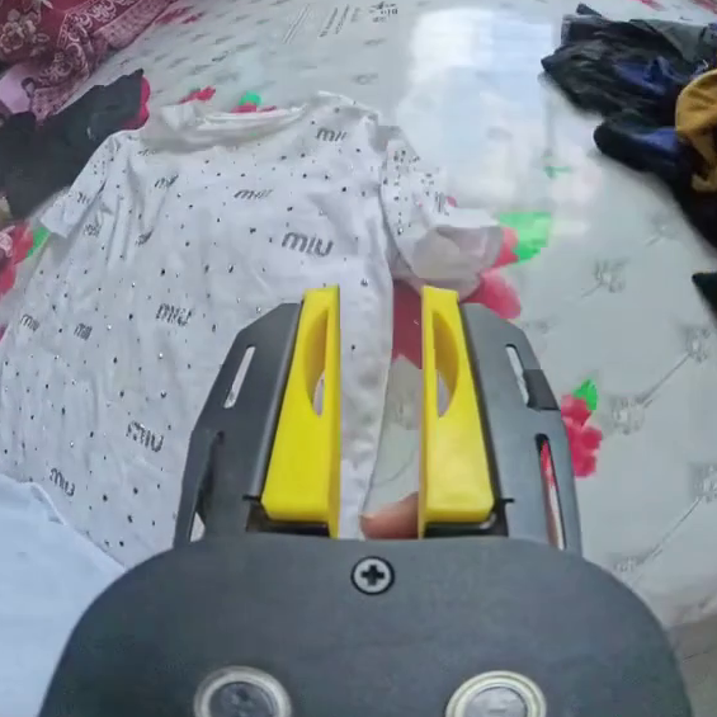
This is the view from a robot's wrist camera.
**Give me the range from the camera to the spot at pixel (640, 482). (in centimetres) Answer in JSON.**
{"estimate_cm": 23.2}

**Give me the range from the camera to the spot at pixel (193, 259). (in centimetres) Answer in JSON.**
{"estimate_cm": 36.0}

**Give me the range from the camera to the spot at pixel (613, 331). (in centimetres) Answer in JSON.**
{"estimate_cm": 27.0}

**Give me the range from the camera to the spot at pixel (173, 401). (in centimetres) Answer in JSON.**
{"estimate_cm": 31.5}

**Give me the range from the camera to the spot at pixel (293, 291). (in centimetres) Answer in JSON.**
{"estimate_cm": 32.5}

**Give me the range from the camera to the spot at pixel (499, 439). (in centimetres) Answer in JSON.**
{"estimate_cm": 7.2}

